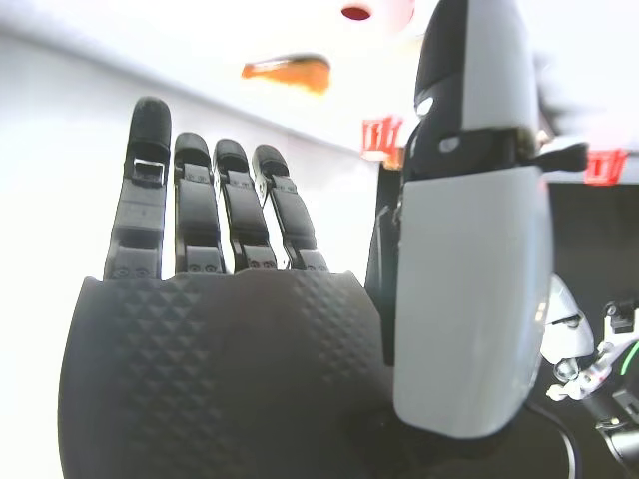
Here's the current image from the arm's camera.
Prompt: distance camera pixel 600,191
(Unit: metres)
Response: roughly 0.595 m

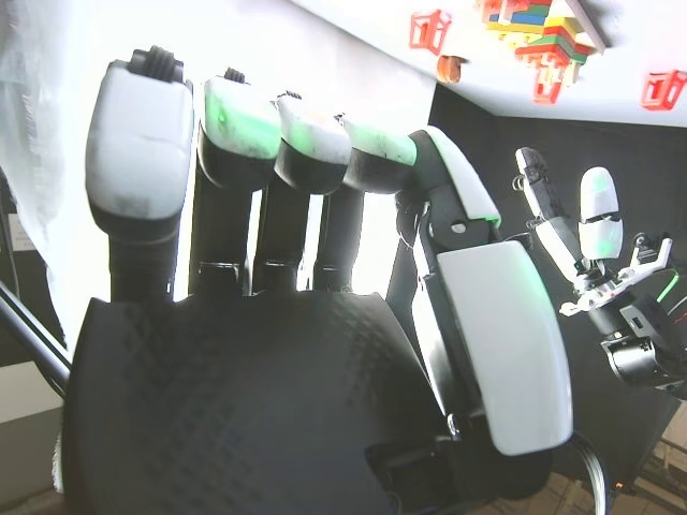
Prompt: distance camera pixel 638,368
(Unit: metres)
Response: roughly 0.401 m

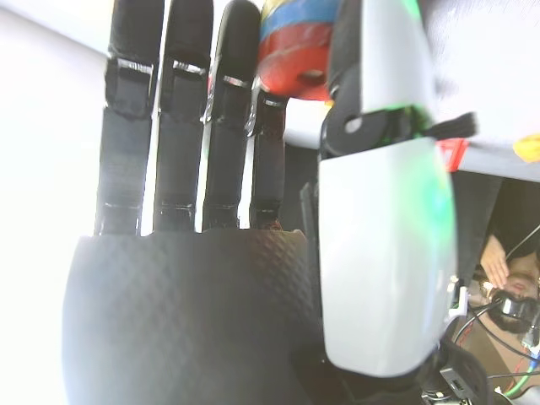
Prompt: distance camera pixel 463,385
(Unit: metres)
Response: roughly 0.308 m

